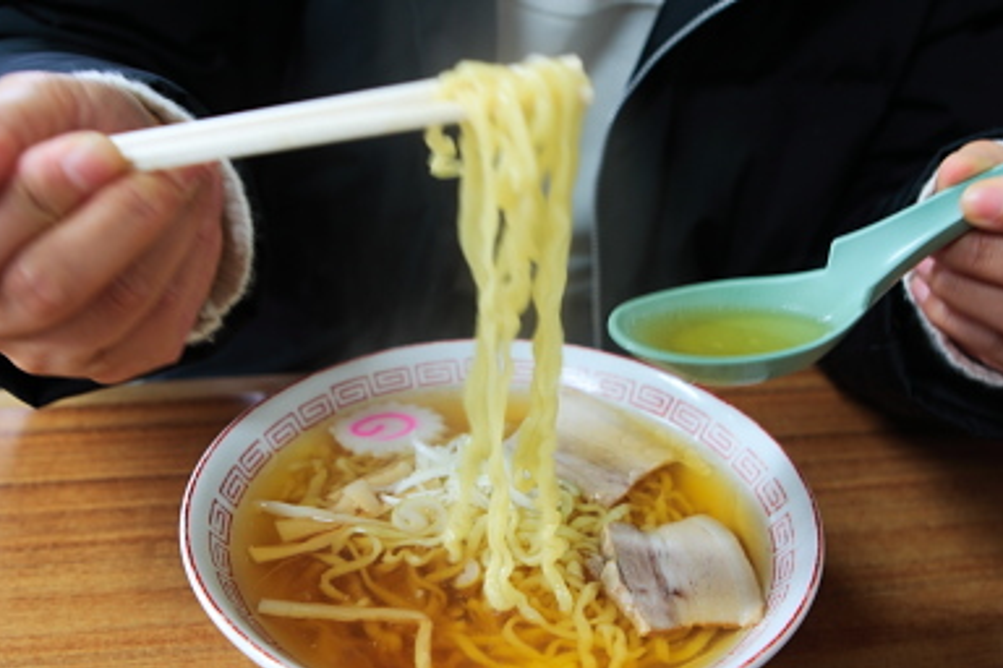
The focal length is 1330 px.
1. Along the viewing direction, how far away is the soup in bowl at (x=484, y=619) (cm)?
About 46.0cm.
